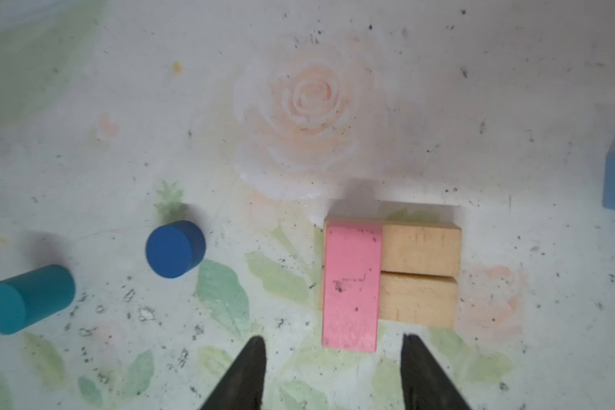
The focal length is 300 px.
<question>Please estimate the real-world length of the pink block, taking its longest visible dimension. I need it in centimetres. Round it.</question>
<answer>6 centimetres</answer>
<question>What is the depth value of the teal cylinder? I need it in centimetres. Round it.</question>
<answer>17 centimetres</answer>
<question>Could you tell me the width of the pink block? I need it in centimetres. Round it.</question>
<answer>3 centimetres</answer>
